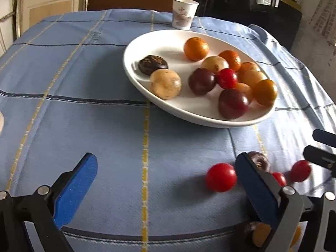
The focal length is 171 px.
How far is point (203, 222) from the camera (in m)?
0.135
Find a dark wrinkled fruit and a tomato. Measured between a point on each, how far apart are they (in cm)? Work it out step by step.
Dark wrinkled fruit: at (153, 64), depth ≈ 24.5 cm
Tomato: at (221, 177), depth ≈ 14.6 cm
Gap in the image plane ≈ 14.8 cm
Depth gap = 24.5 - 14.6 = 9.9 cm
Straight-line distance = √(gap in the image plane² + depth gap²) = √(14.8² + 9.9²) = 17.8 cm
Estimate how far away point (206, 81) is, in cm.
22.5
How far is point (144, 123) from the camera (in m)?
0.207
